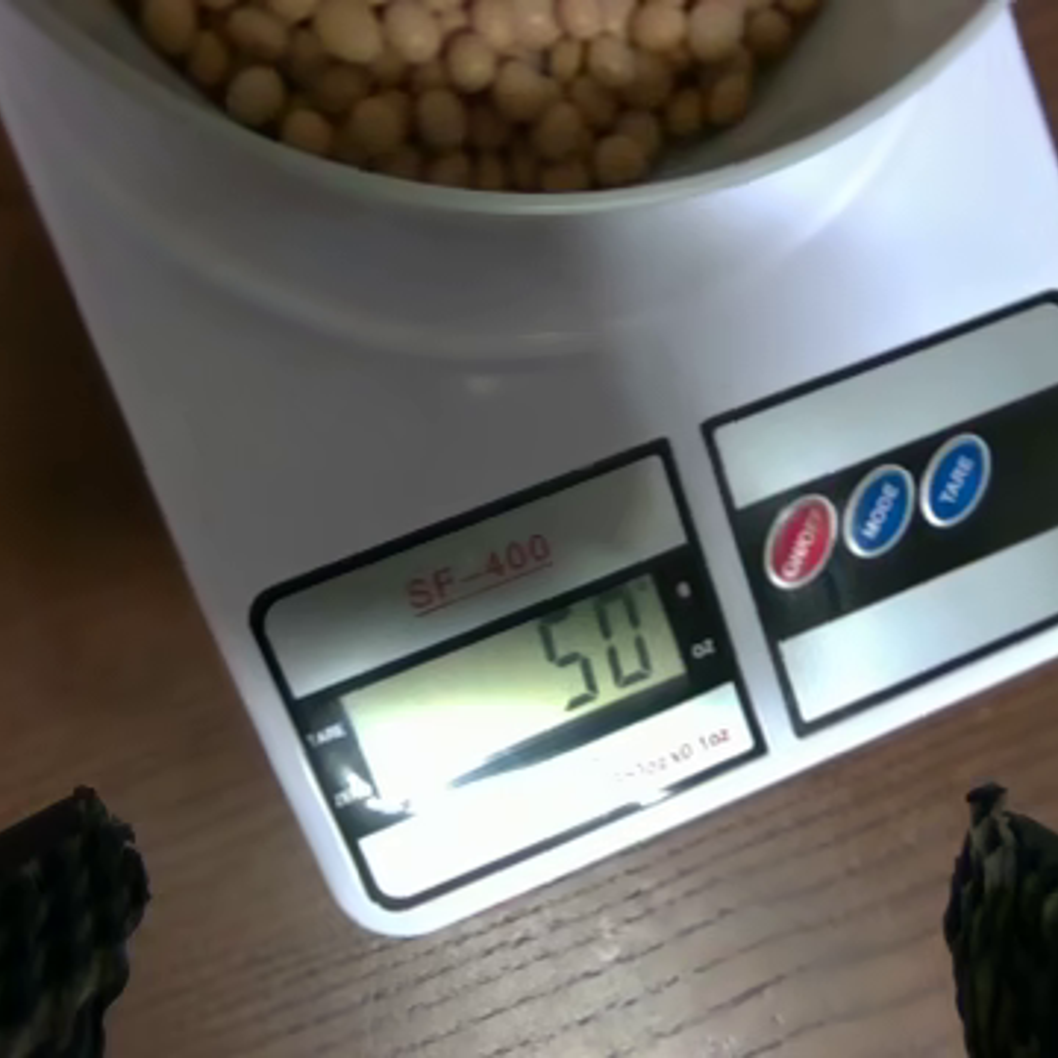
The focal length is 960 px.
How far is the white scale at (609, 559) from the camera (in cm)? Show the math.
Real size ≈ 15.1 cm
Edges: (154, 483), (1043, 128)
Size in the image = √((1043 - 154)² + (483 - 128)²) = 957 px
Distance from the camera = focal length × real size / size in the image = 960 × 15.1 / 957 = 15.1 cm
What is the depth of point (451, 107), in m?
0.114
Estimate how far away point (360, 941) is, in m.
0.164
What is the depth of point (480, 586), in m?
0.145
